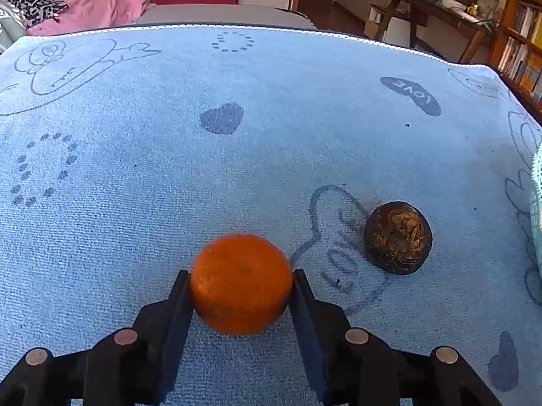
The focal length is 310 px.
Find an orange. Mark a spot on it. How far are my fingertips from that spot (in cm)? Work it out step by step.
Where the fingertips would meet: at (240, 280), depth: about 13.1 cm
Orange: at (242, 283), depth: about 10.1 cm
Forward = object depth - fingertip depth = 10.1 - 13.1 = -3.0 cm
Right of the fingertips: about 0.1 cm
Down from the fingertips: about -0.7 cm
Total distance = sqrt(forward^2 + right^2 + down^2) = sqrt((-3.0)^2 + 0.1^2 + (-0.7)^2) = 3.1 cm
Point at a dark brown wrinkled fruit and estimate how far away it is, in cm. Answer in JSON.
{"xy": [397, 237], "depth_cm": 13.9}
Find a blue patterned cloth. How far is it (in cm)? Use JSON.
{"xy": [144, 150], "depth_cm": 18.8}
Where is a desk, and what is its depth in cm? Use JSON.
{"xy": [433, 9], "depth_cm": 135.8}
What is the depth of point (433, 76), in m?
0.328
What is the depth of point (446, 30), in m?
1.777
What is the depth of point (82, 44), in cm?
30.2
